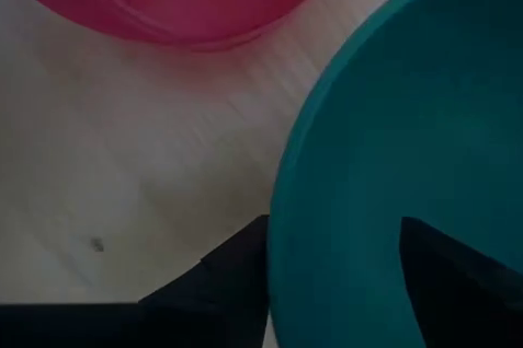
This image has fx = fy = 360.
the teal bowl at column 472, row 148 vert. offset from the gripper's centerline, wrist cam (cm; count down as positive) = -1.9
forward gap from the jaw tips along the gripper's pointing direction to the teal bowl at column 472, row 148 (cm) = 2.5
the teal bowl at column 472, row 148 lateral displacement relative to the gripper (cm; count left as positive) = -5.0
